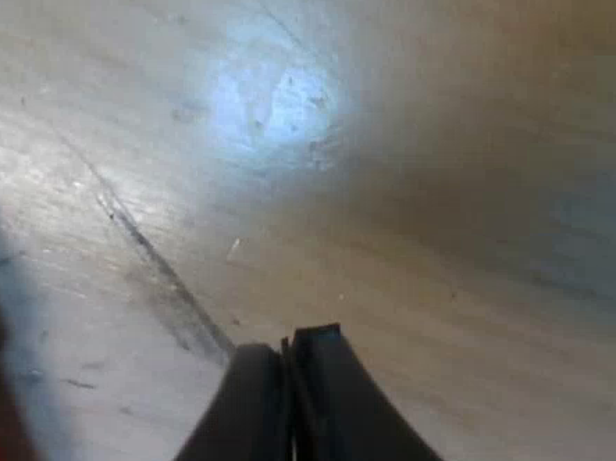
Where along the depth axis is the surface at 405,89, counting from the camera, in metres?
0.16
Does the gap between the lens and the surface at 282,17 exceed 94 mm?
Yes.
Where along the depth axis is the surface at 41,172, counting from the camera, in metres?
0.18
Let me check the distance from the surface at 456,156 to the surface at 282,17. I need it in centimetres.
4
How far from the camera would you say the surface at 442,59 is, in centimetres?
16
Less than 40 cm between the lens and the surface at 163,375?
Yes.
